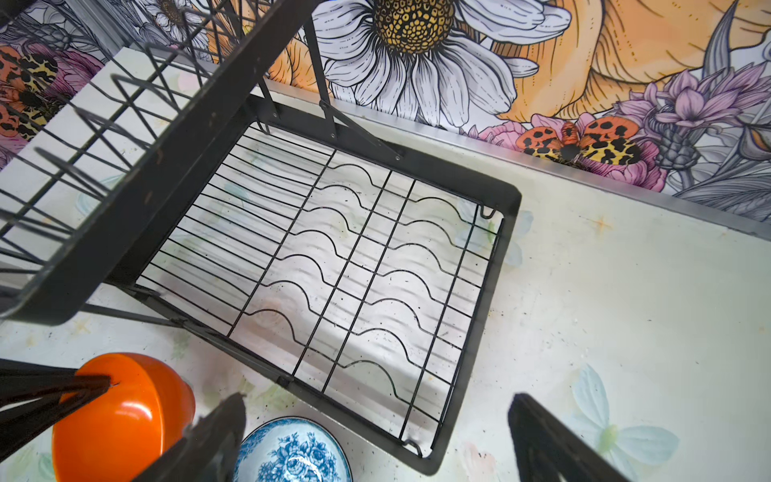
How far would the fingers have to move in a straight line to touch the blue floral bowl at pixel [290, 450], in centimeters?
Measured at the fingertips, my distance to the blue floral bowl at pixel [290, 450] is 25.9 cm.
Are my finger tips less than 10 cm off from the orange bowl at pixel [111, 439]?
No
